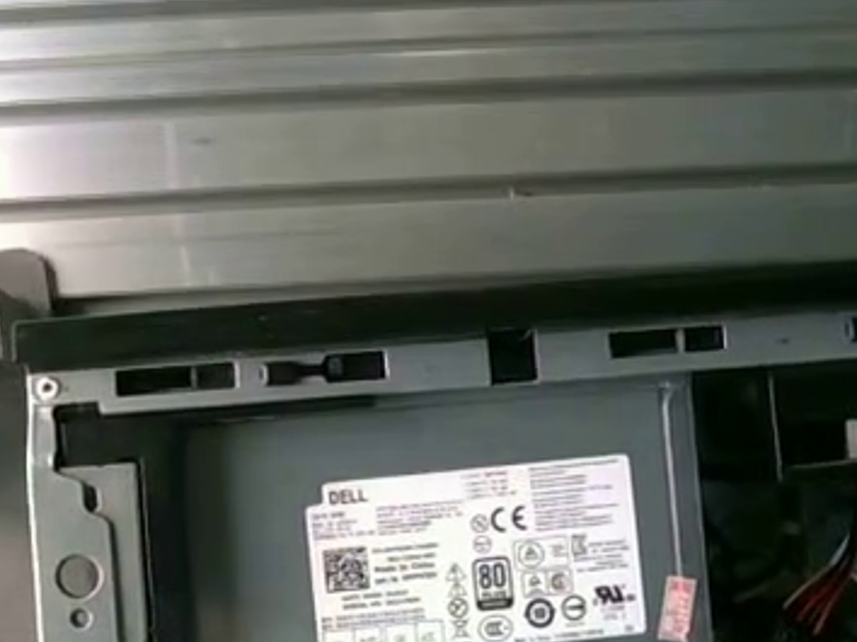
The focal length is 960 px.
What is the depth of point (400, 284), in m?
0.383
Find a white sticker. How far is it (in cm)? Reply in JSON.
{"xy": [487, 558], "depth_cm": 22.4}
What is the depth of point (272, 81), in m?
0.385
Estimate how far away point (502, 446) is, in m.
0.225
